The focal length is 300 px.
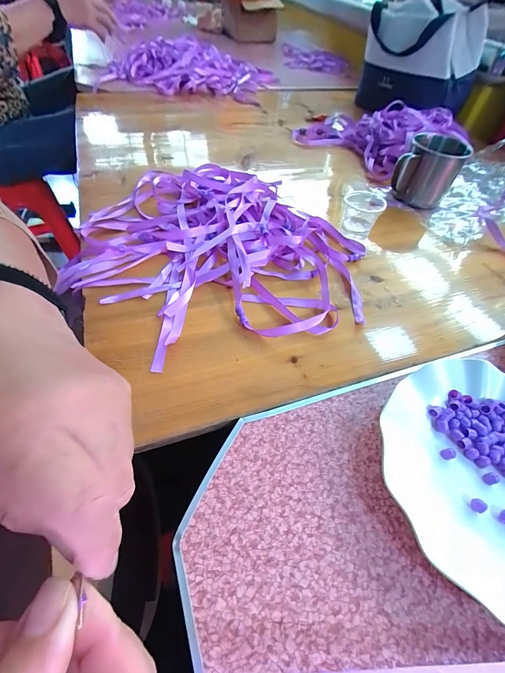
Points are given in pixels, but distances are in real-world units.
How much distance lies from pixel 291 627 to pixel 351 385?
0.179 metres

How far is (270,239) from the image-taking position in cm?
37.1

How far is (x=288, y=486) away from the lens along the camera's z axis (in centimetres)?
21.4

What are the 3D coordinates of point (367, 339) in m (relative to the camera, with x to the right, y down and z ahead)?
(0.118, 0.006, 0.311)

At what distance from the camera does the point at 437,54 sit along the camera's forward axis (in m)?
0.680

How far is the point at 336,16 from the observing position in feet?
4.170

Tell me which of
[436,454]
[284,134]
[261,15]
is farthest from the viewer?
[261,15]

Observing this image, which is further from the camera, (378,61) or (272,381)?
(378,61)

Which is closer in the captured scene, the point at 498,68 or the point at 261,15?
the point at 498,68

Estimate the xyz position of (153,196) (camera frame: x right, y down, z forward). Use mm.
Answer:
(-138, -193, 441)

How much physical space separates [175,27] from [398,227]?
1858 millimetres

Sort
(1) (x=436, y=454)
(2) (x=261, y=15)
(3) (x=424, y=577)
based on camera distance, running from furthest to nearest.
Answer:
(2) (x=261, y=15) > (1) (x=436, y=454) > (3) (x=424, y=577)

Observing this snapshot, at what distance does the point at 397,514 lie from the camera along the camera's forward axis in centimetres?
20.6

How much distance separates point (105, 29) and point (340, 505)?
4.209ft

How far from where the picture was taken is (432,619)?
169mm

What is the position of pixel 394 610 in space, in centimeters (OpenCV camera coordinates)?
(8.6, 16.8, 17.1)

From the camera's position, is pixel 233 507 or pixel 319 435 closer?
pixel 233 507

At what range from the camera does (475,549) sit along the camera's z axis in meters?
0.183

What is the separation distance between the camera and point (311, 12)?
4.260 ft

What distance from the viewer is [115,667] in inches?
3.57

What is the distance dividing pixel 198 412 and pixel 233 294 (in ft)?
0.467

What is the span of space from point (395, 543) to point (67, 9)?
150.4 cm

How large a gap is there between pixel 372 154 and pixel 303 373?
52.2cm
